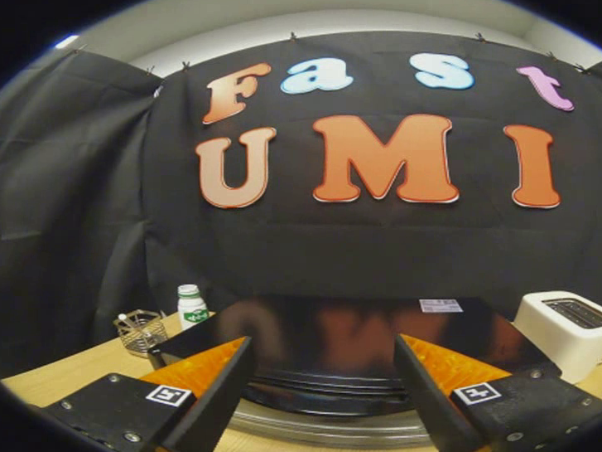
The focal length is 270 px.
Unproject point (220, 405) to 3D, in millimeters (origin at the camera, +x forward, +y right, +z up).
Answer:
(80, -35, -81)

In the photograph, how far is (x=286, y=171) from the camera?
666 mm

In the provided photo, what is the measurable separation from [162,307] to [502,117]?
1.305 meters

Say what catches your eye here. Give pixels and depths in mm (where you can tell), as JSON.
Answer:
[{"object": "handle", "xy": [328, 427], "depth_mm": 208}, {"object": "oven", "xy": [328, 336]}]

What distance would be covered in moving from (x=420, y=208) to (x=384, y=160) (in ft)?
0.494

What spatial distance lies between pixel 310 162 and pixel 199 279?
0.540 meters

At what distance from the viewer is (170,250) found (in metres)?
0.845

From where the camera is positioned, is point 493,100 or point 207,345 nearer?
point 207,345

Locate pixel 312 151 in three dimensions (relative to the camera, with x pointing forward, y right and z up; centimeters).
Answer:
(63.7, 2.6, 21.2)

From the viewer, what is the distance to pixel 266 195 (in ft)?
2.265

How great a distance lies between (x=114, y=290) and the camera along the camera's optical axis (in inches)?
31.21

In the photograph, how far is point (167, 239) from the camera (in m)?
0.847

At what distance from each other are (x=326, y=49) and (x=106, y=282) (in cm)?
115.6

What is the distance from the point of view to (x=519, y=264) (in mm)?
471

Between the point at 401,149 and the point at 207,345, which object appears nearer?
the point at 207,345

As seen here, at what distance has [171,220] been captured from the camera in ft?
2.725

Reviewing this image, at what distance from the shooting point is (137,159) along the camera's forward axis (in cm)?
86.2

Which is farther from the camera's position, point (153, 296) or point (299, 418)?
point (153, 296)
